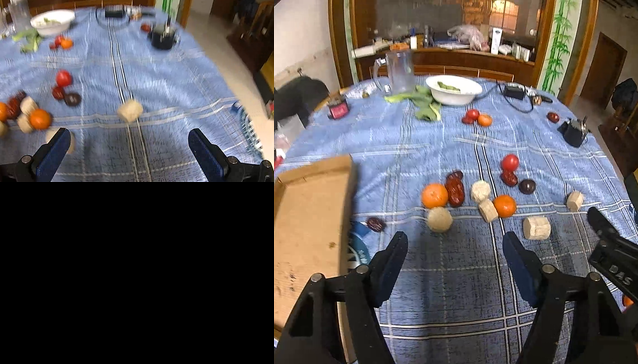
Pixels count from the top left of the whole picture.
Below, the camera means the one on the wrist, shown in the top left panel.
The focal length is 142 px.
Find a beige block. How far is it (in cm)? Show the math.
Position in the image: (130, 110)
Opposite edges: (120, 119), (140, 103)
Size in pixels = √((140 - 120)² + (119 - 103)²) = 26 px
Actual size ≈ 3.7 cm
Depth = focal length × actual size / size in pixels = 142 × 3.7 / 26 = 20.2 cm
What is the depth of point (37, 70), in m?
0.273
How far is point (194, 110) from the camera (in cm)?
21.7
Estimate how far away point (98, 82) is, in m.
0.249
